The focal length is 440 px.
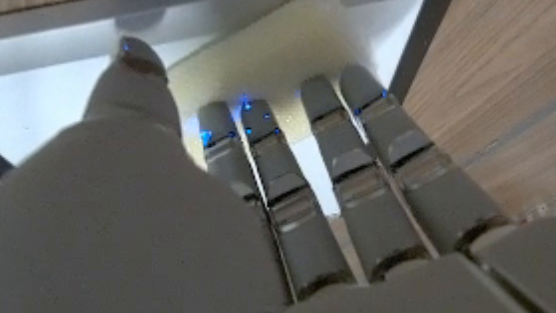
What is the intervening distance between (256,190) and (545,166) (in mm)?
420

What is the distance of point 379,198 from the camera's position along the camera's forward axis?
10.5 centimetres

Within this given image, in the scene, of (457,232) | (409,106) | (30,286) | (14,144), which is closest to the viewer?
(30,286)

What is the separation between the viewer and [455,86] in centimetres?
26.4

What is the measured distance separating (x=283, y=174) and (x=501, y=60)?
186 millimetres

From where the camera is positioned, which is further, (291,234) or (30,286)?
(291,234)

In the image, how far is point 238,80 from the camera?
0.485 feet

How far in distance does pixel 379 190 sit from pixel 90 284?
75mm

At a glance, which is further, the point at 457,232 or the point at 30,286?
the point at 457,232

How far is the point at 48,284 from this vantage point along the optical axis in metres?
0.04

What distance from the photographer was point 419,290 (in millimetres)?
66

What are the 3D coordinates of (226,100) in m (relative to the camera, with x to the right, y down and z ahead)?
(-0.018, -0.017, 0.151)

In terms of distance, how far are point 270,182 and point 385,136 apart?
0.03 metres

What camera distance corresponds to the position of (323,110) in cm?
13.9

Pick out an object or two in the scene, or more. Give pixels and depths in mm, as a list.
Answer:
- whiteboard (32, 62): 158 mm
- sponge (285, 30): 146 mm

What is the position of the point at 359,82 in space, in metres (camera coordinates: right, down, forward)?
(0.025, -0.021, 0.140)

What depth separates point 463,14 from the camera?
207 mm

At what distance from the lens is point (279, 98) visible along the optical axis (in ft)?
0.50
